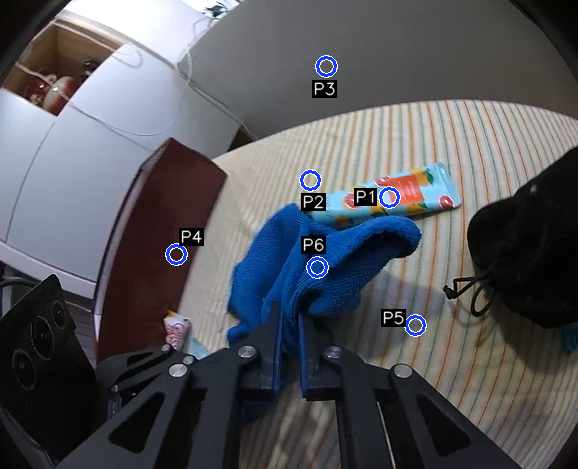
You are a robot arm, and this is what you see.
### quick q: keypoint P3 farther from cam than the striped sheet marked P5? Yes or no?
yes

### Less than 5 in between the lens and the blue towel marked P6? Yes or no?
yes

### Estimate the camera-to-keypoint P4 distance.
9.8 in

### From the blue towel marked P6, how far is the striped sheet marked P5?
2.7 in

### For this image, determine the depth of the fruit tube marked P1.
5.0 in

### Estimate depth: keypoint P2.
7.5 in

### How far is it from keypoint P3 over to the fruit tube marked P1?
17.6 in

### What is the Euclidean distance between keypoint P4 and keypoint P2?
7.1 in

